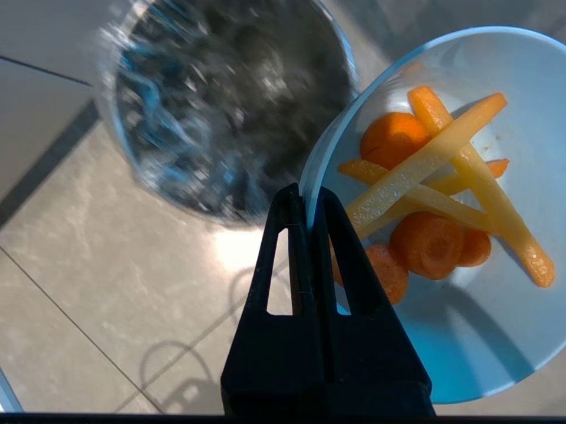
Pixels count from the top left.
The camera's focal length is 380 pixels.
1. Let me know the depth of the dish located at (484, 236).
0.165 m.
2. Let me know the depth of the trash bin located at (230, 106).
0.356 m.
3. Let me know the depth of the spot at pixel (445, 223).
0.154 m.
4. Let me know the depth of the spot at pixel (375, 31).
0.553 m.
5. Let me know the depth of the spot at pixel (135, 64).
0.308 m.
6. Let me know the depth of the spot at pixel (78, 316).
0.653 m.
